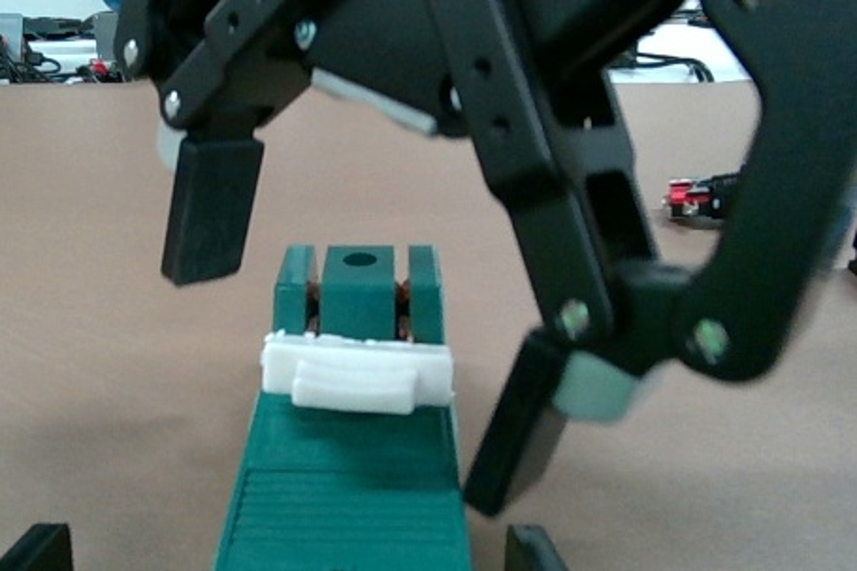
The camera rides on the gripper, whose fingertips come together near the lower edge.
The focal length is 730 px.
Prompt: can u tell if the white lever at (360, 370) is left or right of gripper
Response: Right.

